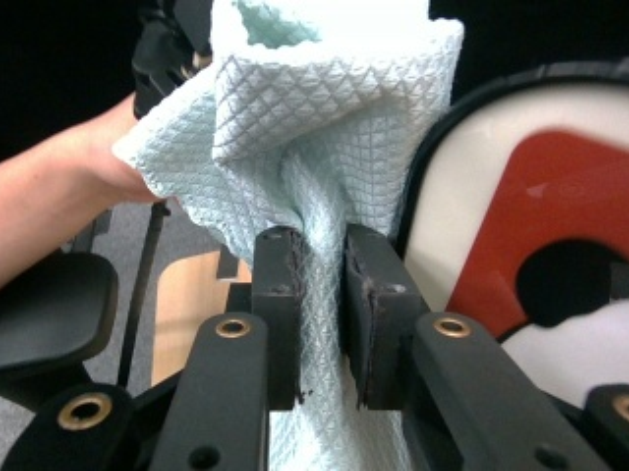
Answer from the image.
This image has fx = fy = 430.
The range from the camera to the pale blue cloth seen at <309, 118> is 7.9 cm.
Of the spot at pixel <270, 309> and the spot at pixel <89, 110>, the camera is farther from the spot at pixel <89, 110>.
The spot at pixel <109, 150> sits 21.5 cm from the camera.
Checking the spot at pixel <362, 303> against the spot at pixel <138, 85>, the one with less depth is the spot at pixel <362, 303>.
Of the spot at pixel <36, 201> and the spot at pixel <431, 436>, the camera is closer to the spot at pixel <431, 436>.
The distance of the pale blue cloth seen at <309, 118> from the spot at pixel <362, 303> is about 3.5 cm.
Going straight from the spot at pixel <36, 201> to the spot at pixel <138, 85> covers 13.3 cm.
